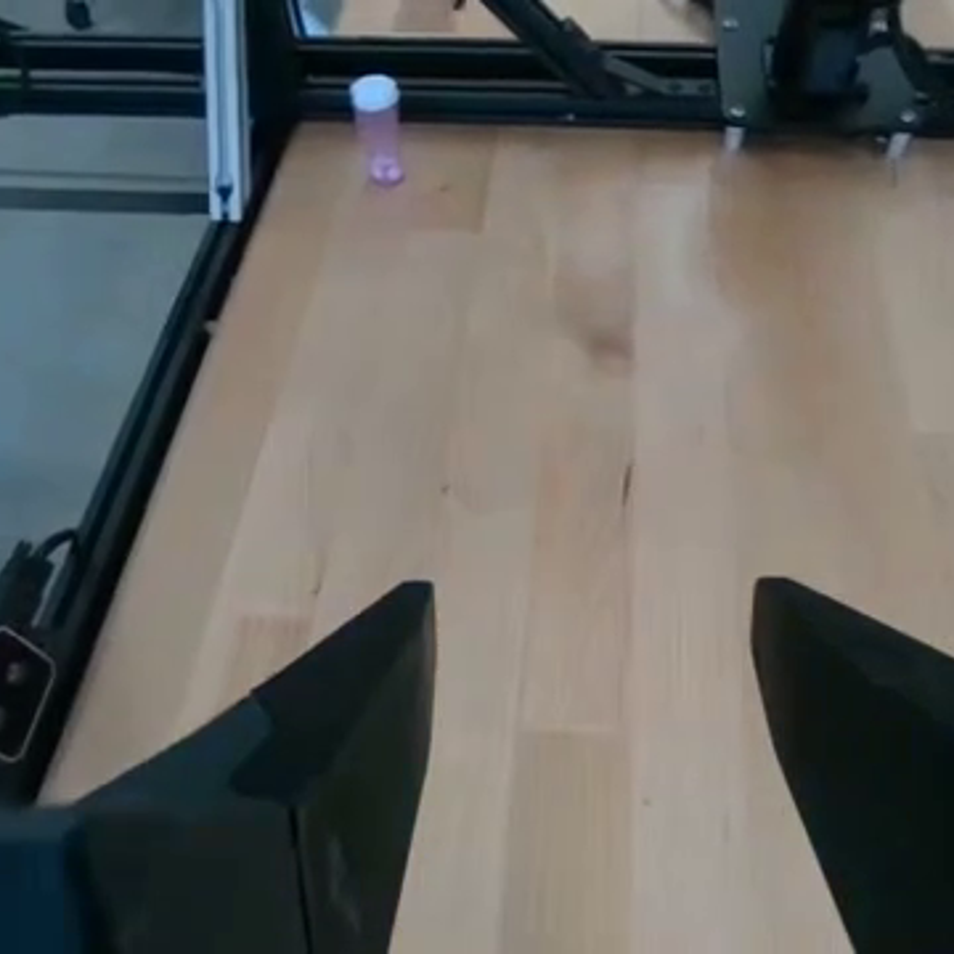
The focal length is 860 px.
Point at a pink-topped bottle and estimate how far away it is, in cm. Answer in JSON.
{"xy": [374, 91], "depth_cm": 51.2}
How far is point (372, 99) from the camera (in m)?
0.511
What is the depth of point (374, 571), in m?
0.397
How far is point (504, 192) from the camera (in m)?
0.549
